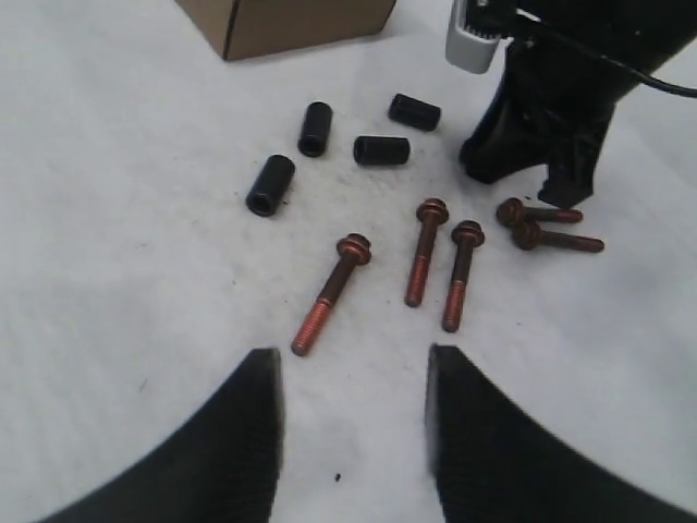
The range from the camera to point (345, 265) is 0.283 m.
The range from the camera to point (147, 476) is 0.071 m.
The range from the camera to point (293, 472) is 0.226 m.
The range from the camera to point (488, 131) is 0.335 m.
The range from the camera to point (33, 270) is 0.235 m.
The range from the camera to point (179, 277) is 0.257 m.
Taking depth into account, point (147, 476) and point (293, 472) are 0.169 m apart.
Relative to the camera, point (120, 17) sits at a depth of 0.342 m.
